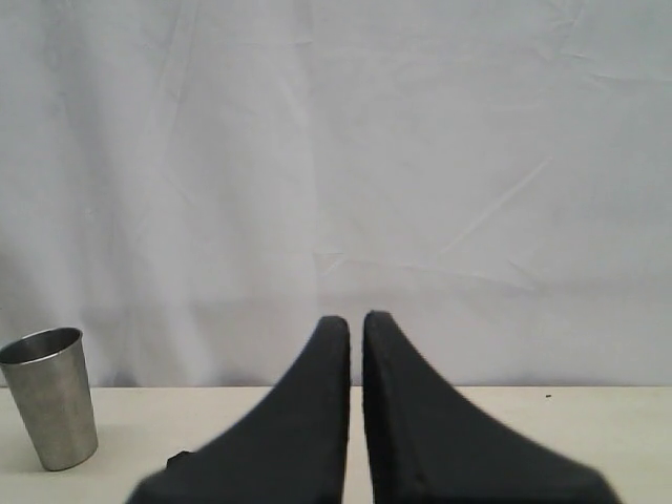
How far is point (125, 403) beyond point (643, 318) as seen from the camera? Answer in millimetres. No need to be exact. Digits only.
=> 99
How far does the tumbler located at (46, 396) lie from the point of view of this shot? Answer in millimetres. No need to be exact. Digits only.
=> 573
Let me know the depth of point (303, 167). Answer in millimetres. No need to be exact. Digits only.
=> 653
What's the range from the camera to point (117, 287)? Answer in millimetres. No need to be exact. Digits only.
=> 736
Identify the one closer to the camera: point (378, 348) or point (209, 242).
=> point (378, 348)
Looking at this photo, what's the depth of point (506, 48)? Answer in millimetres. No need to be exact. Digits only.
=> 583
